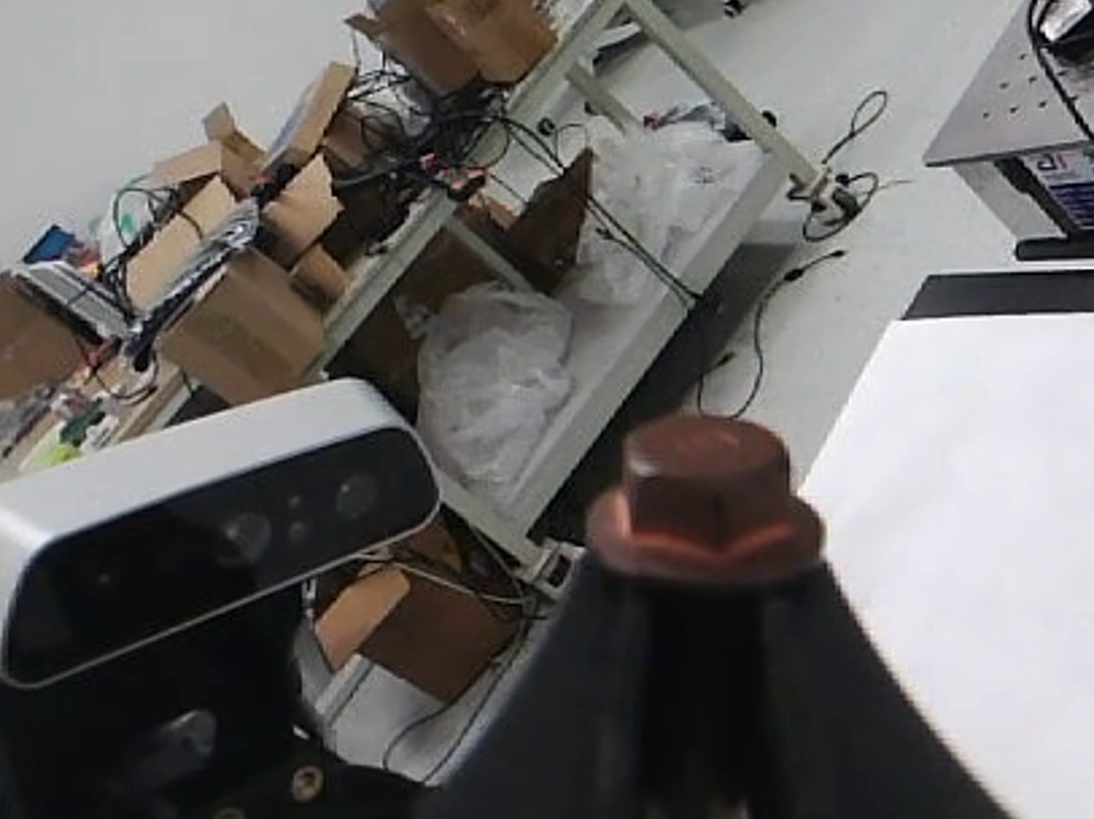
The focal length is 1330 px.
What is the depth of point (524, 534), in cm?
227.4
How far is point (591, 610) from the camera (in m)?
0.103
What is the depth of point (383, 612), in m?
2.170
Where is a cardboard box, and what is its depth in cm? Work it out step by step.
Location: (246, 338)
Opposite edges: (207, 386), (293, 290)
Apparent size = √((293 − 207)² + (386 − 290)²) = 129 px
Actual size ≈ 18.5 cm
Depth = focal length × actual size / apparent size = 1330 × 18.5 / 129 = 190.7 cm
